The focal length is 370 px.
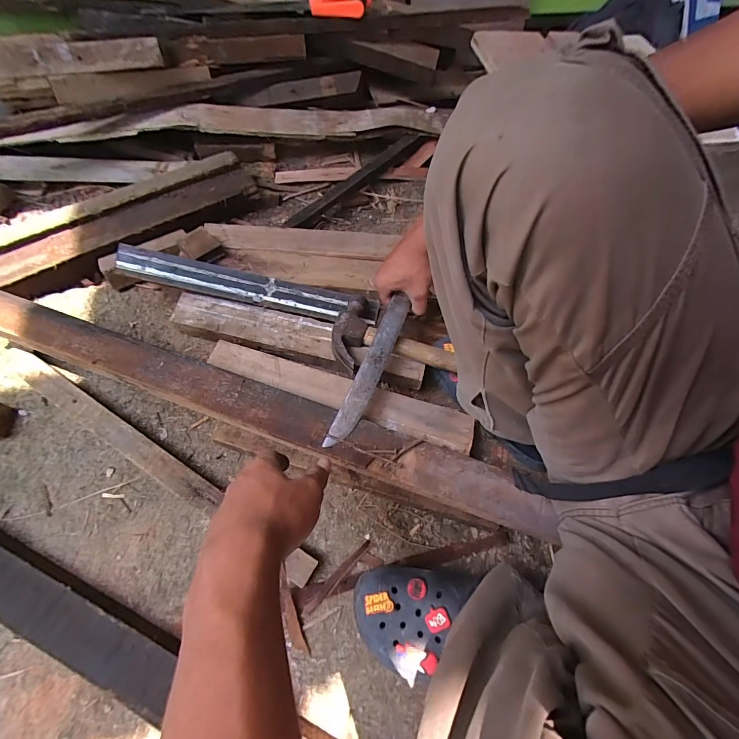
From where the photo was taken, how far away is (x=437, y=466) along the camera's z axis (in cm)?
45.8

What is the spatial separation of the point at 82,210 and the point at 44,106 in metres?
0.206

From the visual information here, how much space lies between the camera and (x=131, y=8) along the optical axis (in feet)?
2.364

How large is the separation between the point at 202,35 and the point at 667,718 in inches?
39.80

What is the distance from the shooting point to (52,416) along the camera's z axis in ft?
1.704

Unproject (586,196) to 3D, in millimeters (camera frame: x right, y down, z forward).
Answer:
(94, -75, 158)

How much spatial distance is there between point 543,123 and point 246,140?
75.0 cm

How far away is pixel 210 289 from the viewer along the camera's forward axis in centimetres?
56.1

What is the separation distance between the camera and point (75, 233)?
60.9cm

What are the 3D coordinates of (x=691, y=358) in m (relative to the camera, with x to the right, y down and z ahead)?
(0.194, -0.007, 0.221)

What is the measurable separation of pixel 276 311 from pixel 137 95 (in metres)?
0.500

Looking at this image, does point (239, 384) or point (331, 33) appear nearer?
point (239, 384)

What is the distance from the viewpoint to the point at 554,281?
0.609 ft

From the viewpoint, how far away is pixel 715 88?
25.9cm

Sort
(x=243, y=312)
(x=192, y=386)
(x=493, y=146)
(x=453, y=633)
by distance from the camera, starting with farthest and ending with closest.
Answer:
(x=243, y=312), (x=192, y=386), (x=453, y=633), (x=493, y=146)

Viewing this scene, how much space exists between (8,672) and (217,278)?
518 millimetres

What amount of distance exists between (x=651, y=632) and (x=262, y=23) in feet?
3.300

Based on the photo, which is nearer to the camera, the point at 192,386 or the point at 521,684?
the point at 521,684

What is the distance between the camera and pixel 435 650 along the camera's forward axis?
38.8 centimetres

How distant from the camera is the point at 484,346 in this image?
0.270 meters

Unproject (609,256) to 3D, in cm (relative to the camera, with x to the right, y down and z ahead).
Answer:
(11.2, -5.3, 17.2)

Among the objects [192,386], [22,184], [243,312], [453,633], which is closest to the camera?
[453,633]

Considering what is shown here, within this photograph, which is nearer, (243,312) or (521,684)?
(521,684)
